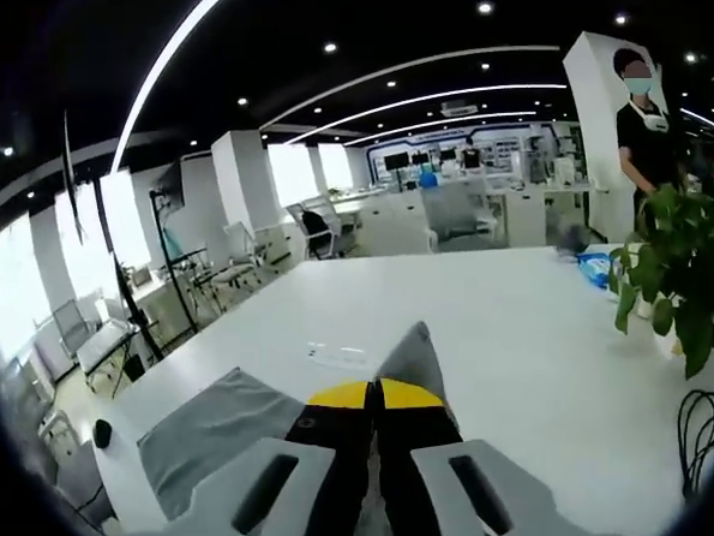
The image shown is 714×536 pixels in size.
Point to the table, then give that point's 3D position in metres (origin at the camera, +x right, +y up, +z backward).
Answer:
[511, 347], at (0.282, -0.147, -0.385)

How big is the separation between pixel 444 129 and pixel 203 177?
5581 millimetres

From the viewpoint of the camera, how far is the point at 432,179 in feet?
10.22

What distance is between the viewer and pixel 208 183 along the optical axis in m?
4.31

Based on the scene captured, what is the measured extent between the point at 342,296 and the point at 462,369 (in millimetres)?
460

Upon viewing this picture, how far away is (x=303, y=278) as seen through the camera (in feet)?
3.35

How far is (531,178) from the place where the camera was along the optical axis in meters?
2.45

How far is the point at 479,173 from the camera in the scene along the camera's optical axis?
2697 mm

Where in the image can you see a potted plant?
(679, 275)

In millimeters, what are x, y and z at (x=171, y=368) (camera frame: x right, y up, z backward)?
(-545, -289, -548)

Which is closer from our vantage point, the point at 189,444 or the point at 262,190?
the point at 189,444

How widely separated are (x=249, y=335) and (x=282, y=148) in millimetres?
5888

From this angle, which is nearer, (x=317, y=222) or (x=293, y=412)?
(x=293, y=412)

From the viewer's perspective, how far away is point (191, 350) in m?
0.63

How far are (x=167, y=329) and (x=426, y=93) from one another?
6031mm

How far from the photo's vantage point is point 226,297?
10.326 feet

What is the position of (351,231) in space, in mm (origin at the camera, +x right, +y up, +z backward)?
(-75, 454, -3126)

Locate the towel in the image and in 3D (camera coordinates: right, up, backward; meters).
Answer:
(217, 432), at (-0.253, -0.292, -0.334)

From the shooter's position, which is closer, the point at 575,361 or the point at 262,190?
the point at 575,361

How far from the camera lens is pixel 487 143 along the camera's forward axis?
490.2 cm
